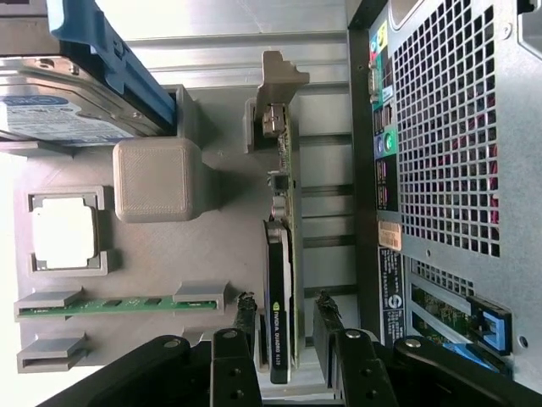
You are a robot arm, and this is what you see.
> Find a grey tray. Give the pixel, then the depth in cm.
(169, 262), 25 cm
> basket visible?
no
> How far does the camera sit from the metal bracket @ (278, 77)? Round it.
It's 13 cm away.
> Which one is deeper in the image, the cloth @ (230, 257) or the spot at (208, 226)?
I don't see any cloth in this image.
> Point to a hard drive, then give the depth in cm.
(58, 119), 17 cm
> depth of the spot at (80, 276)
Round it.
Roughly 25 cm.
